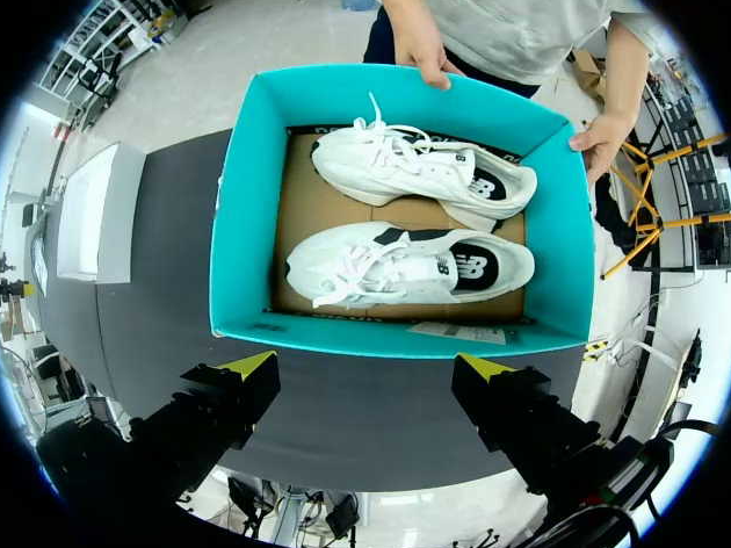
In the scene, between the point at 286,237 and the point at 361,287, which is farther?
the point at 286,237

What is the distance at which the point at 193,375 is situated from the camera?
0.215 ft

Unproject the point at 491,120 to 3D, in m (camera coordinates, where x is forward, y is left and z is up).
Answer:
(0.255, -0.172, 0.209)

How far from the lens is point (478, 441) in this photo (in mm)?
360

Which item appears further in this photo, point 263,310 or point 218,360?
point 218,360

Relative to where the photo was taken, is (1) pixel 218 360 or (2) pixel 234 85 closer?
(1) pixel 218 360

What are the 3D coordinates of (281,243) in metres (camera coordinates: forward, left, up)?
(0.337, 0.121, 0.044)

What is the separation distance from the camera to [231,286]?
8.94 inches

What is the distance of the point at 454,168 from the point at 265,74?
0.25 metres

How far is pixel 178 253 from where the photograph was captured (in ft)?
1.14

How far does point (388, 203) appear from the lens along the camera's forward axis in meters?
0.34

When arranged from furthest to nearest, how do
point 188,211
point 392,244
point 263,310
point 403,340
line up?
point 188,211 > point 263,310 > point 392,244 > point 403,340

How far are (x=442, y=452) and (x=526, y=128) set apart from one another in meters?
0.56

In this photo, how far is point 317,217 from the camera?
33.8cm

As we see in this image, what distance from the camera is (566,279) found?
0.758ft

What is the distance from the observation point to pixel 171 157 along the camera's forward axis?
1.124ft

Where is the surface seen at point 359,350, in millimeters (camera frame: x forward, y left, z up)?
(194, 5, -62)

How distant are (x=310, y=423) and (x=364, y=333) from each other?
237 millimetres

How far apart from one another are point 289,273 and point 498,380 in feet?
0.89

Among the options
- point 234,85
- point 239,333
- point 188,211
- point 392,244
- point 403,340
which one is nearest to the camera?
point 239,333

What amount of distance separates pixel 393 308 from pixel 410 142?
0.704 ft

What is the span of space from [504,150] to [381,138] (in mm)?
219

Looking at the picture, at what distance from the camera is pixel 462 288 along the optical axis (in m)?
0.28
